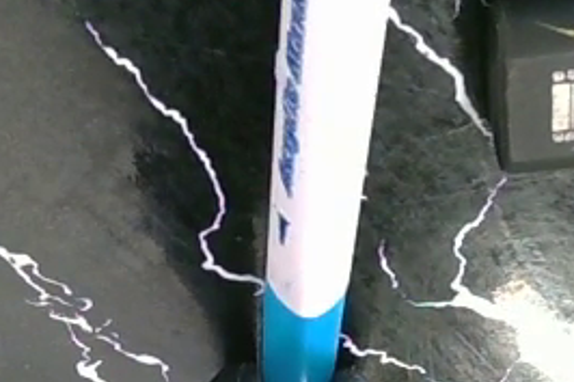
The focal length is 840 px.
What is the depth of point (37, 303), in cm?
13.8
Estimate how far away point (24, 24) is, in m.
0.107
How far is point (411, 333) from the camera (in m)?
0.145
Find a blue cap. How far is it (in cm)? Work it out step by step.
Location: (301, 361)
Endpoints: (263, 360), (333, 371)
Size in the image = √((333 - 263)² + (371 - 360)²) = 71 px
Real size ≈ 1.1 cm
Depth = focal length × real size / size in the image = 840 × 1.1 / 71 = 13.0 cm
